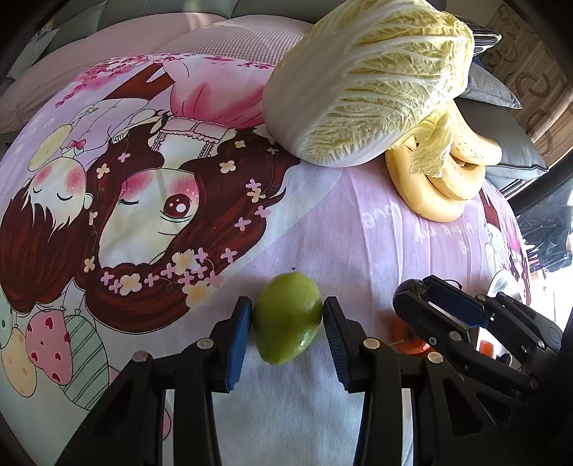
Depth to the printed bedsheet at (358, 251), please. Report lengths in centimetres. 16.2 cm or so.
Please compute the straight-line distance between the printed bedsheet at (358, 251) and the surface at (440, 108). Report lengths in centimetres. I'd say 12.3 cm.
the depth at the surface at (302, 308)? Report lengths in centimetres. 10.9 cm, roughly.
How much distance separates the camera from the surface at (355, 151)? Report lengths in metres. The camera is 0.144 m from the surface at (355, 151).
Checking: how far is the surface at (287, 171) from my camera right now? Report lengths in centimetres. Looks like 17.3 cm.
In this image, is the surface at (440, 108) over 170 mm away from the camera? No
